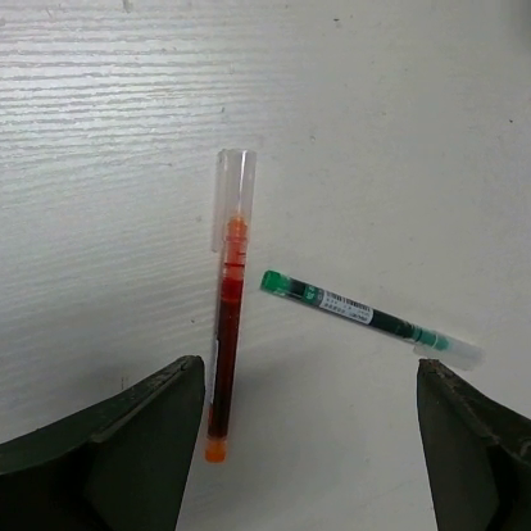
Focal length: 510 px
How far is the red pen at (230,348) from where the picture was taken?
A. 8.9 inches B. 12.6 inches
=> A
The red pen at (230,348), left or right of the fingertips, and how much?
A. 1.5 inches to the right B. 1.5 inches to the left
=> B
